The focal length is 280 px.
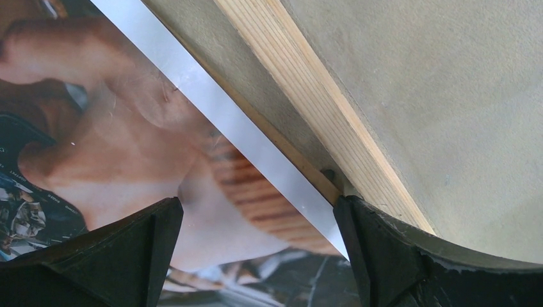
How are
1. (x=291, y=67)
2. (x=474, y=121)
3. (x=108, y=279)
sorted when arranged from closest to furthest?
(x=108, y=279) < (x=291, y=67) < (x=474, y=121)

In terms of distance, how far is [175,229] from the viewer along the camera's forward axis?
0.141 meters

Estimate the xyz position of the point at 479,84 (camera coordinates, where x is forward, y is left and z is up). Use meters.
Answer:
(0.129, -0.097, 0.034)

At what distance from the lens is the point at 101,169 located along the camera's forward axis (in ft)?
0.482

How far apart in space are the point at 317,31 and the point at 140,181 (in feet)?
0.389

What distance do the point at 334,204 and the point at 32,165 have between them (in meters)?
0.165

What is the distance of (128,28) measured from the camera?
0.118 meters

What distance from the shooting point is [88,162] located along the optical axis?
145mm

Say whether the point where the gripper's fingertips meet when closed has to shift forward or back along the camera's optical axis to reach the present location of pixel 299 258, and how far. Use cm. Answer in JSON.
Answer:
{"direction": "forward", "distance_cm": 2.0}

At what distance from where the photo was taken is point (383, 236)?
9.9 centimetres

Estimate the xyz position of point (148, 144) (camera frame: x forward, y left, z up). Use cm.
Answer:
(14.0, 6.5, 0.6)

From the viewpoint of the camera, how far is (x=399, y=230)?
0.309 ft

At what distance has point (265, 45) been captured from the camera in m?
0.112

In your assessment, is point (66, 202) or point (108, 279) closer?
point (108, 279)

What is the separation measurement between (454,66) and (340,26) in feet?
0.185

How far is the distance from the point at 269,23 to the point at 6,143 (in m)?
0.149

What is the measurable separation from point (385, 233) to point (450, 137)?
0.076 m

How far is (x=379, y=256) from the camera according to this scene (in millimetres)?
102

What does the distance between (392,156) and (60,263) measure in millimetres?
140

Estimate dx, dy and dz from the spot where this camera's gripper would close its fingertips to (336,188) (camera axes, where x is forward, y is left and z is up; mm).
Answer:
(1, -41, 7)

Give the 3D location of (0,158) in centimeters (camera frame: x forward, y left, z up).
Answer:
(14.5, 14.6, -0.1)

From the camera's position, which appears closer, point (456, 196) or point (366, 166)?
point (366, 166)

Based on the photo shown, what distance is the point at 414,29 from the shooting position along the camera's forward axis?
12.0cm

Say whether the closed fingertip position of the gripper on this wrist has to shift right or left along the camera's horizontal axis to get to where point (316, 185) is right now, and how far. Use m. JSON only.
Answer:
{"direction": "right", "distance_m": 0.030}

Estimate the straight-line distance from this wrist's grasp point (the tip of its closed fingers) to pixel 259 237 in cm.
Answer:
2.7

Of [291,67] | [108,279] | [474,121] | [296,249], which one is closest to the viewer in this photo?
[108,279]

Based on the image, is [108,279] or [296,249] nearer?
[108,279]
